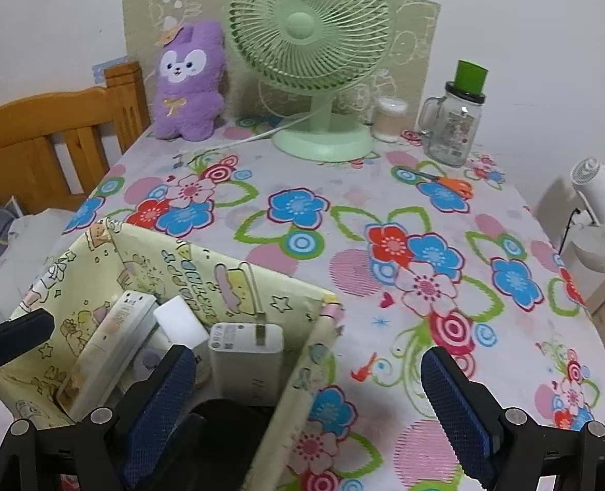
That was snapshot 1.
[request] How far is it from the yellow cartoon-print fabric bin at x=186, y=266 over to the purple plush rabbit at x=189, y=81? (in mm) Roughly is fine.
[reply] 407mm
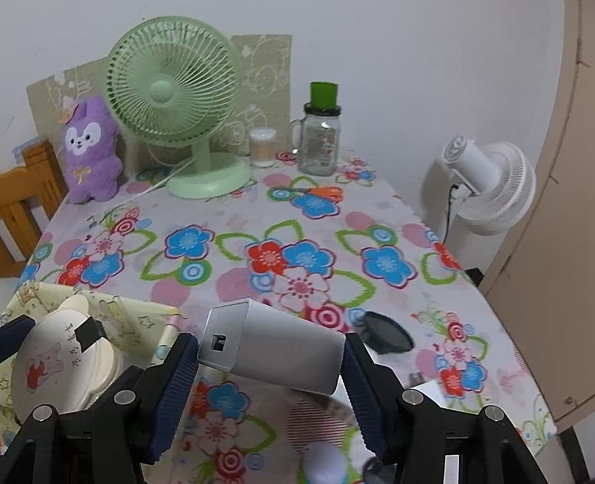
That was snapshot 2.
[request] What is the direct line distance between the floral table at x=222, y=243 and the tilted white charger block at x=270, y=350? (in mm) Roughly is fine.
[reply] 345mm
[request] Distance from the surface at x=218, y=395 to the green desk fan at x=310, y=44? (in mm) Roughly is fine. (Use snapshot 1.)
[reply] 382mm
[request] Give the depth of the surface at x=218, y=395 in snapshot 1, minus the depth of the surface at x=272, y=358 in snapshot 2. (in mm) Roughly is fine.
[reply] 123mm
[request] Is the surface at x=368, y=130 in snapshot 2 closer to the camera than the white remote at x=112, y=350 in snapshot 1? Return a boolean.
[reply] false
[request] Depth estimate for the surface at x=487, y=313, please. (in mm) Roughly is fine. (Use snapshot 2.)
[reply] 342mm
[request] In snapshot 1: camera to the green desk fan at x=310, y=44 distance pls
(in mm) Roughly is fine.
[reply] 332mm
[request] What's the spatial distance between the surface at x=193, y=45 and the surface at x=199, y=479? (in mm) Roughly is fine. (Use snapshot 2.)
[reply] 500mm
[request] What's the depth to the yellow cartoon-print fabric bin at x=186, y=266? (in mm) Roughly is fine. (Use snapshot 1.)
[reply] 211mm
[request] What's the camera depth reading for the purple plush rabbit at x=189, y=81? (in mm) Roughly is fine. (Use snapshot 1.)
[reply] 466mm
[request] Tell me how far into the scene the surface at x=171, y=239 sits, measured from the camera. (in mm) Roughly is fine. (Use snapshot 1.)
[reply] 208mm
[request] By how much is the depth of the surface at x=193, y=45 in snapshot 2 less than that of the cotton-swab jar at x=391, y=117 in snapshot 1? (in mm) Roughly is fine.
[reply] 213mm
